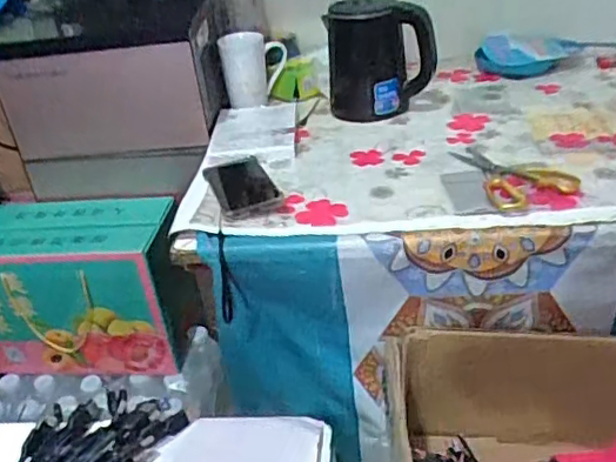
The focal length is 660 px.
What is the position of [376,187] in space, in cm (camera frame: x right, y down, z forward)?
(9.0, -5.7, 87.3)

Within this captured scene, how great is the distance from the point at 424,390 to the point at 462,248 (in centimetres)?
20.7

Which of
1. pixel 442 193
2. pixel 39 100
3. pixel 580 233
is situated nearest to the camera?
pixel 580 233

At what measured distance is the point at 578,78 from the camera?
3.735ft

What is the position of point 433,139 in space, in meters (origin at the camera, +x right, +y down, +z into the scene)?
(0.183, -0.134, 0.977)

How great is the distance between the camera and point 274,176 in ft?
3.022

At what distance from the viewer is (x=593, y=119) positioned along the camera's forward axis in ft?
3.264

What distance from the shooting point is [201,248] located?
79.0cm

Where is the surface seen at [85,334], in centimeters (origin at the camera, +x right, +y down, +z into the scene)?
(-34.5, 16.0, 101.8)

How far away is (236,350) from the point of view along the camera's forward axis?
86.4 cm

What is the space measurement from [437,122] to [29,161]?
2.130ft

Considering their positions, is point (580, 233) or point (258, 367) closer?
point (580, 233)

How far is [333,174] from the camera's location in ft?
2.959

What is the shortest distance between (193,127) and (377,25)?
32.0 cm

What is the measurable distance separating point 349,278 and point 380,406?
0.696ft

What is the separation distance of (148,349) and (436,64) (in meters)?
0.724

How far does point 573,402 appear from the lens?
0.843 metres

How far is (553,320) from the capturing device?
2.623ft

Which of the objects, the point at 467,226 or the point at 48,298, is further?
the point at 48,298

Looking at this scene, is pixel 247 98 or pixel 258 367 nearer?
pixel 258 367

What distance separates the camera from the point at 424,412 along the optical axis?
0.866 metres

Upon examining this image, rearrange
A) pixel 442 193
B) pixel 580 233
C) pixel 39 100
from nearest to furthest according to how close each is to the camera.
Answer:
pixel 580 233 → pixel 442 193 → pixel 39 100

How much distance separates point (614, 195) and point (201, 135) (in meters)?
0.579
